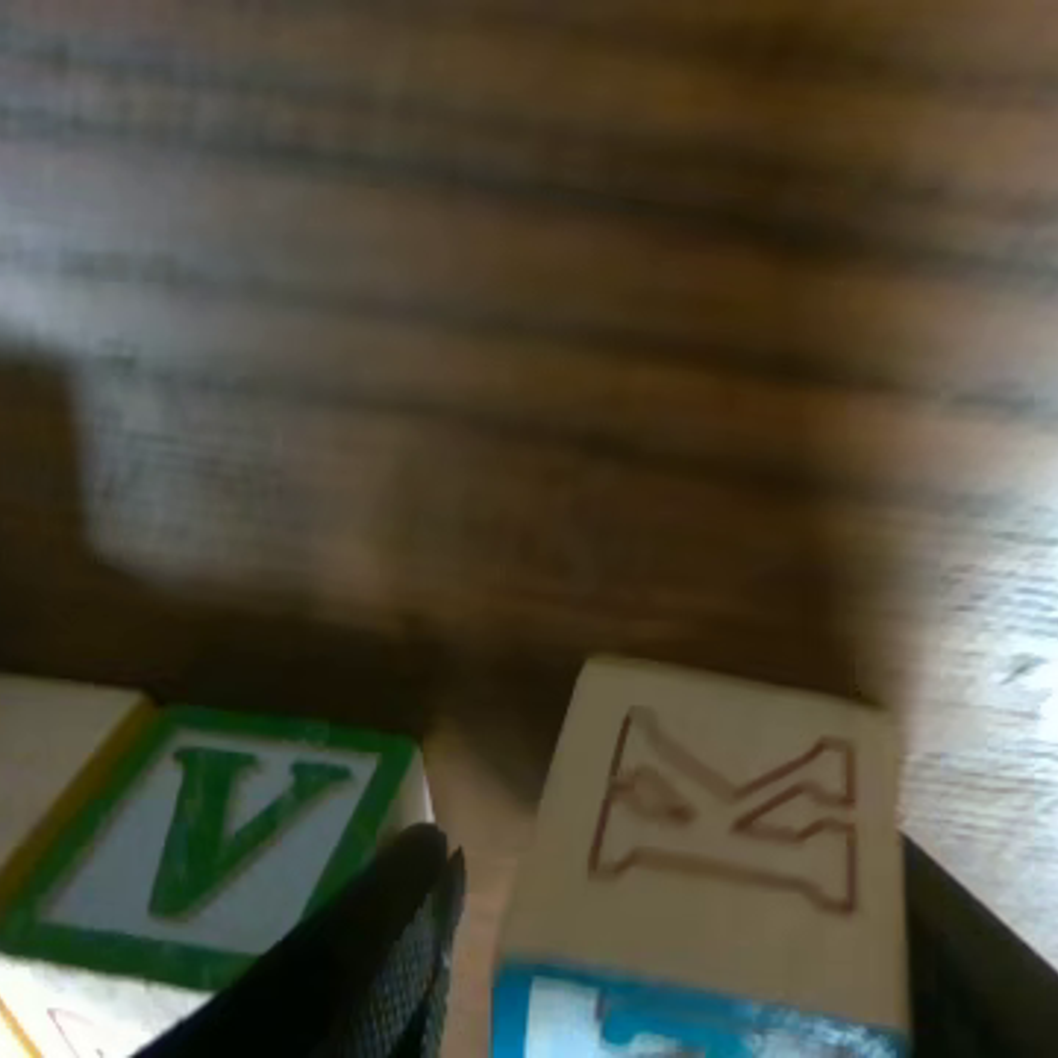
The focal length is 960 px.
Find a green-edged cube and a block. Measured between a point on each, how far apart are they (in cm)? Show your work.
Green-edged cube: pixel (242, 809), depth ~ 9.1 cm
Block: pixel (706, 909), depth ~ 6.9 cm
Difference across the image ~ 4.3 cm
Depth difference = 9.1 - 6.9 = 2.2 cm
Total distance = sqrt(difference across the image**2 + depth difference**2) = sqrt(4.3**2 + 2.2**2) = 4.8 cm
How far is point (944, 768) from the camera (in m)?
0.093
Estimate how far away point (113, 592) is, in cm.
9.6
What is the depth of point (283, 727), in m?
0.099
